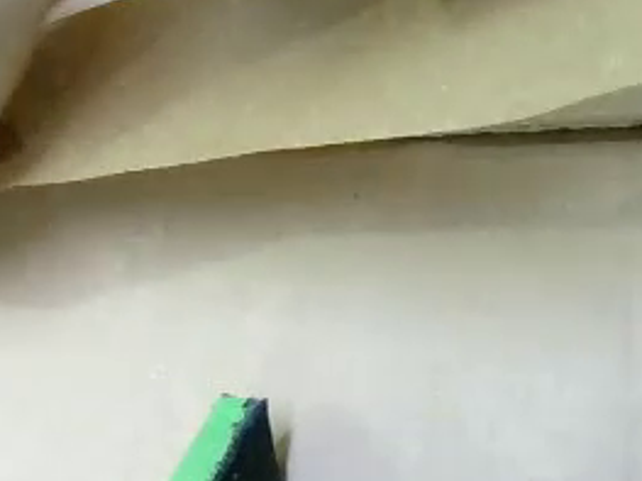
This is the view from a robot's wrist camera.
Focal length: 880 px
- sensor-to-surface at <401, 372> distance: 162 millimeters
- depth to the surface at <325, 157>: 188 millimeters
- the surface at <635, 169> camera range: 165 millimeters
- foreground pick, the surface at <486, 299> vs the surface at <62, 206>: the surface at <486, 299>
